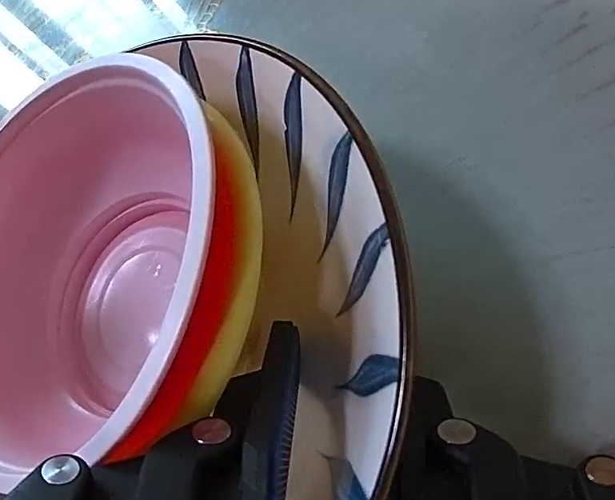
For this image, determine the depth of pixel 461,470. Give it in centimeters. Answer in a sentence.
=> Seen from the camera, pixel 461,470 lies at a depth of 7.4 cm.
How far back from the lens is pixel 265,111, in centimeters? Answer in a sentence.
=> The camera sees pixel 265,111 at a depth of 12.9 cm.
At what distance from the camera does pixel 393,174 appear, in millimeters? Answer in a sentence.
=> From the lens, pixel 393,174 is about 158 mm away.
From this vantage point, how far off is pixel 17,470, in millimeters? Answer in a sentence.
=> The distance from the camera to pixel 17,470 is 105 mm.
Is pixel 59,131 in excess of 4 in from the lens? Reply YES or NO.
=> YES
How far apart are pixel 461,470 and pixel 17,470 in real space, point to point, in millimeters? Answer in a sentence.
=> The distance of pixel 461,470 from pixel 17,470 is about 109 mm.
